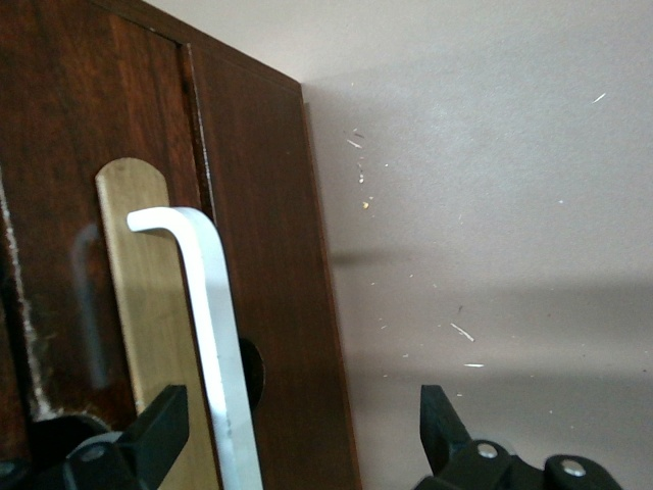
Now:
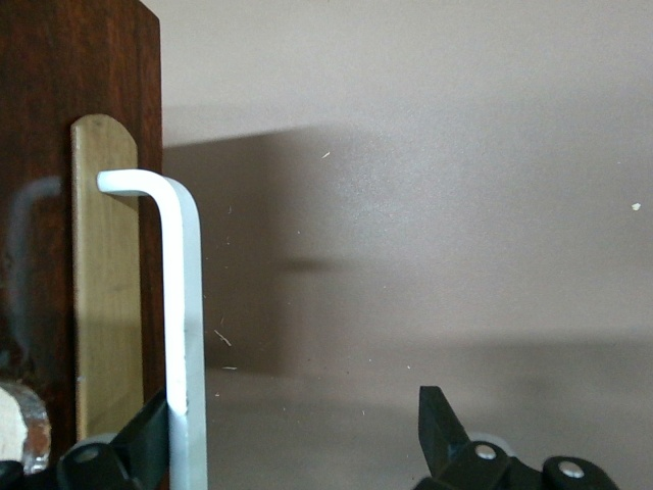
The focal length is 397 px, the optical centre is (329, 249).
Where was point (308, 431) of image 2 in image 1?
[592, 442]
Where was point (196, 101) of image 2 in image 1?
[408, 55]
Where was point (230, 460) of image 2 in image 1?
hidden
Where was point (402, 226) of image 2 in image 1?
out of view
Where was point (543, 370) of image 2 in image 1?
out of view
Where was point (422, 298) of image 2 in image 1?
out of view
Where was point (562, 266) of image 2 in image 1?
out of view
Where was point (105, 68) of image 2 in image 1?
moved
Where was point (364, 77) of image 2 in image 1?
out of view
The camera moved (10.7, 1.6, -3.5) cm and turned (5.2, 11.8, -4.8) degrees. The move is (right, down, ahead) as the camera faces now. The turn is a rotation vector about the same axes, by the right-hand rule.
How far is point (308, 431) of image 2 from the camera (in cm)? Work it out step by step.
In image 1: (592, 442)
Lens distortion: small
With the camera's turn undone = (592, 442) rotated by (-5.2, -11.8, 4.8) degrees = (480, 483)
Disparity in x = 480 − 308 = 172 px
Pixels from centre = 480 − 329 = 151 px
Depth = (focal length × move right − pixels from centre × move ahead) / disparity = (397 × 10.7 − 151 × (-3.5)) / 172 = (4247.9 − (-528.5)) / 172 = 4776.4 / 172 = 27.8 cm
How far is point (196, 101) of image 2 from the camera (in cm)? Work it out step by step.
In image 1: (408, 55)
Lens distortion: small
With the camera's turn undone = (408, 55) rotated by (-5.2, -11.8, 4.8) degrees = (337, 105)
Disparity in x = 337 − 196 = 141 px
Pixels from centre = 337 − 329 = 8 px
Depth = (focal length × move right − pixels from centre × move ahead) / disparity = (397 × 10.7 − 8 × (-3.5)) / 141 = (4247.9 − (-28)) / 141 = 4275.9 / 141 = 30.3 cm
